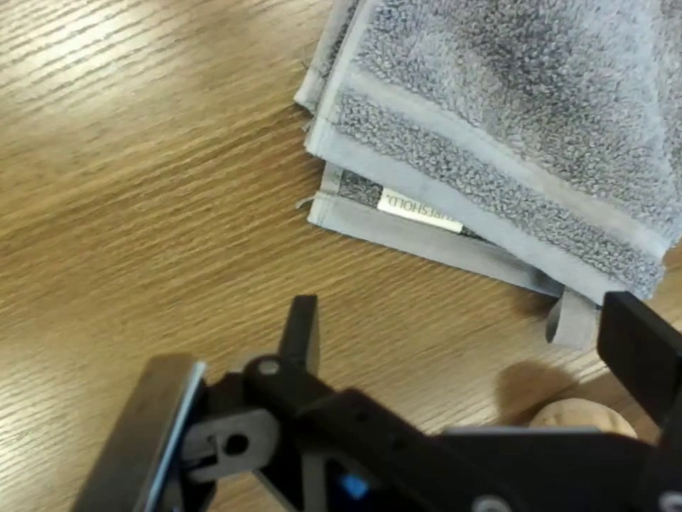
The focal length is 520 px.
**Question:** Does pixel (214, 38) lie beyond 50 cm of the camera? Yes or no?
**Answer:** No.

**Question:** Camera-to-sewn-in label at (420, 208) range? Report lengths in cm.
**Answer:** 23.1 cm.

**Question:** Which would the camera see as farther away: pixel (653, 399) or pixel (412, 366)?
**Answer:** Pixel (412, 366).

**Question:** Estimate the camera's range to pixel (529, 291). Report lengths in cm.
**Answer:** 24.9 cm.

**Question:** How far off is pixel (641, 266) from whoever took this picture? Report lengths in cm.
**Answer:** 22.1 cm.

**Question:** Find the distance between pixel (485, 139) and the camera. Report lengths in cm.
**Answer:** 21.8 cm.

